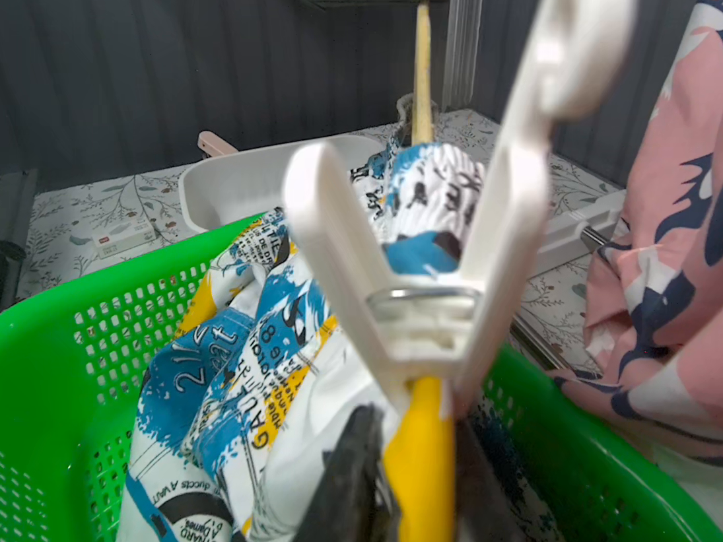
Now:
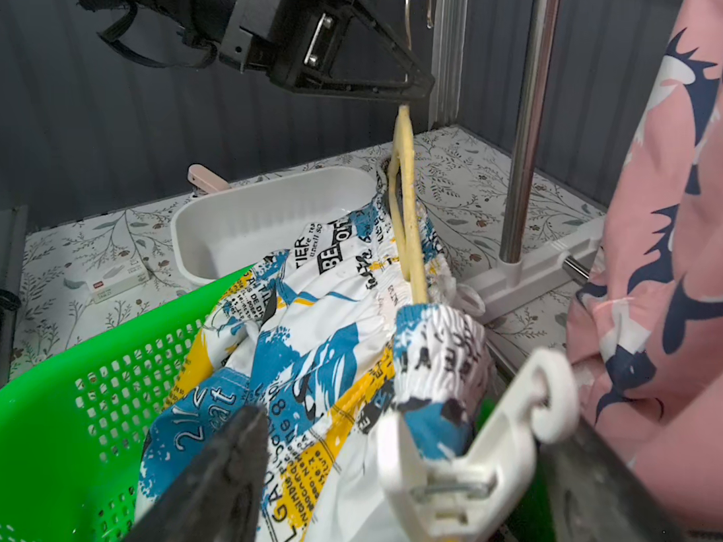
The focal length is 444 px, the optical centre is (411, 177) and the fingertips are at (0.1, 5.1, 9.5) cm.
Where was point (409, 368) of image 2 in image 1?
[399, 209]
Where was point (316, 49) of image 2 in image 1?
out of view
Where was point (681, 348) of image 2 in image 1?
out of view
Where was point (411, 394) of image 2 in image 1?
[400, 233]
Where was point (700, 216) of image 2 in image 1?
out of view
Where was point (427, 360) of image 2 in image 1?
[423, 196]
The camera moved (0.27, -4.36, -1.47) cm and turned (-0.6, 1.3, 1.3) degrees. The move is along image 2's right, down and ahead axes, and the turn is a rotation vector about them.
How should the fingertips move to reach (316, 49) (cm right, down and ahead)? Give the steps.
Same point in image 1: out of view, so can't triangulate
Depth by eye: about 23.3 cm
Right of the camera: about -5.0 cm
Down from the camera: about -6.3 cm
From the fingertips = (right, down, depth) - fingertips = (-5.0, -6.3, 23.3) - (0.1, 5.1, 9.5) = (-5.1, -11.4, 13.8) cm
Between the fingers? no
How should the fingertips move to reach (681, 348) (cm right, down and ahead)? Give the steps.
Same point in image 1: out of view, so can't triangulate
Depth by eye: about 18.3 cm
Right of the camera: about 11.2 cm
Down from the camera: about 6.6 cm
From the fingertips = (right, down, depth) - fingertips = (11.2, 6.6, 18.3) - (0.1, 5.1, 9.5) = (11.1, 1.5, 8.8) cm
Between the fingers? no
